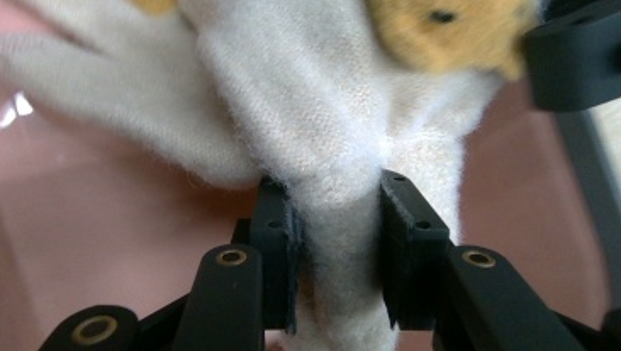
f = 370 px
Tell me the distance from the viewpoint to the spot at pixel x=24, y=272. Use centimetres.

12.4

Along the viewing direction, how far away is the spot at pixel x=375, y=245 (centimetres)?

8.9

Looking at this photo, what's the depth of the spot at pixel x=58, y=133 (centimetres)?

13.4

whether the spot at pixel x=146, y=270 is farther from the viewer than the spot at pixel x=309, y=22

yes

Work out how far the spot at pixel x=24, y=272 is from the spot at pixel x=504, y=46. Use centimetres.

16.2

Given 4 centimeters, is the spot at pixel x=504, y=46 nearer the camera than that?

no

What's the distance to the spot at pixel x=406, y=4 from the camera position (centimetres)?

9.2

